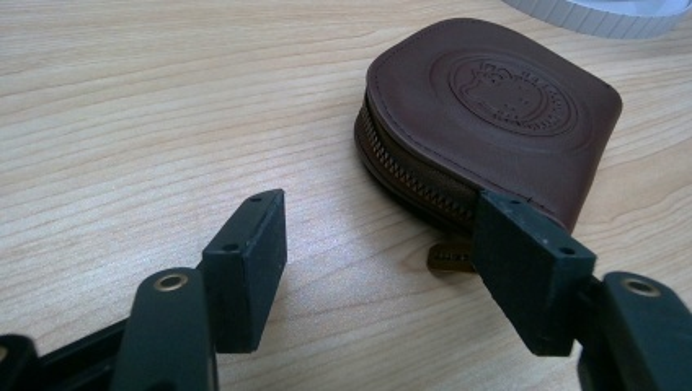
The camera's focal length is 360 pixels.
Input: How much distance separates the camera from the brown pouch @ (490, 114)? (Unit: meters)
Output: Approximately 0.125 meters.
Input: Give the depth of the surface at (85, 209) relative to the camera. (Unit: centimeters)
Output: I'd estimate 11.8 centimeters.
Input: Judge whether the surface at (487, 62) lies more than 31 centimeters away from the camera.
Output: No.
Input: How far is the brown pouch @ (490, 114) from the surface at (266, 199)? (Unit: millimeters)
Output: 85 millimeters or so.
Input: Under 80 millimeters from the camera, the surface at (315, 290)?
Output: No.
